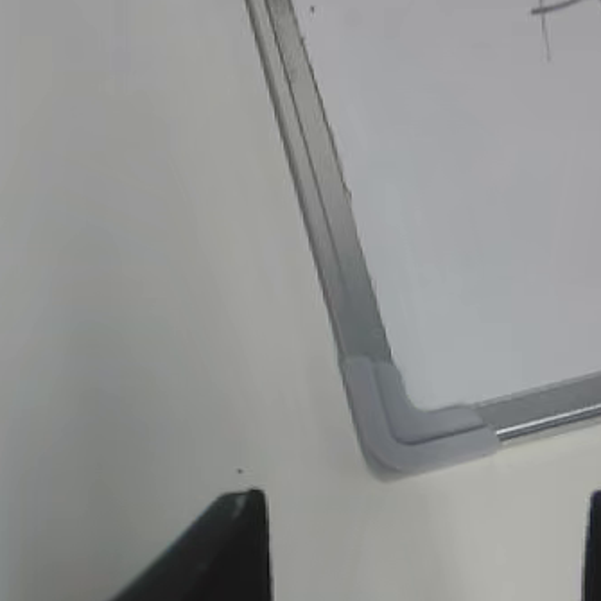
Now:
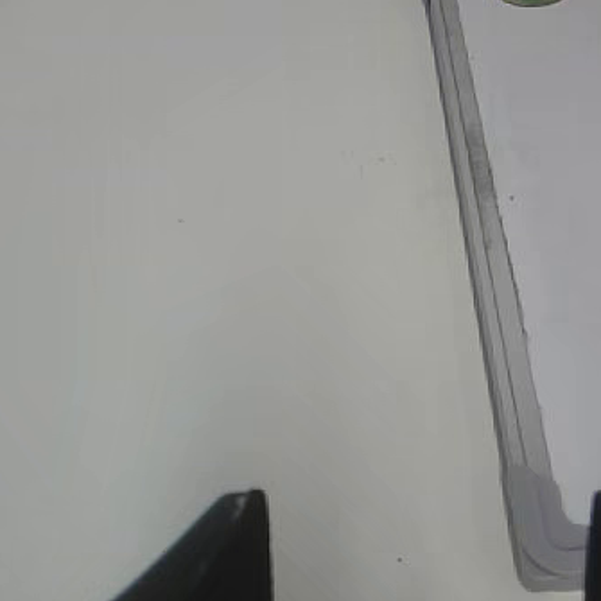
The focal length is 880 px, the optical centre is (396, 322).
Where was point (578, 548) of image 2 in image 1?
[425, 440]
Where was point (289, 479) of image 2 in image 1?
[102, 401]
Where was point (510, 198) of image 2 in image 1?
[311, 7]
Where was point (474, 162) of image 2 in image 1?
out of view
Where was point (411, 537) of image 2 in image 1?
[249, 446]
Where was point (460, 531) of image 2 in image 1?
[300, 431]
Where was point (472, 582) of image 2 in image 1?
[319, 484]
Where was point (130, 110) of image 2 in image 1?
out of view
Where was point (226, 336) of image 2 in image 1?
out of view
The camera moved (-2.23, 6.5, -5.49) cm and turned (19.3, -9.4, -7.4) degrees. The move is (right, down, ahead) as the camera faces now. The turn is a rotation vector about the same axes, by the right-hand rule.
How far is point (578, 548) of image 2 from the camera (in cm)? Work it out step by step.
Same point in image 1: (425, 440)
Lens distortion: small
With the camera's turn undone = (425, 440) rotated by (-19.3, 9.4, 7.4) degrees = (546, 788)
Disparity in y = 788 - 548 = 240 px
Pixels from centre = 788 - 322 = 466 px
Depth = (focal length * move down - pixels from centre * move ahead) / disparity = (880 * 6.5 - 466 * (-5.49)) / 240 = (5720 - (-2558.34)) / 240 = 8278.34 / 240 = 34.5 cm
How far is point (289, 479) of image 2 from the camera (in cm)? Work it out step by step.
Same point in image 1: (102, 401)
Lens distortion: small
With the camera's turn undone = (102, 401) rotated by (-19.3, 9.4, 7.4) degrees = (211, 678)
Disparity in y = 678 - 479 = 199 px
Pixels from centre = 678 - 322 = 356 px
Depth = (focal length * move down - pixels from centre * move ahead) / disparity = (880 * 6.5 - 356 * (-5.49)) / 199 = (5720 - (-1954.44)) / 199 = 7674.44 / 199 = 38.6 cm
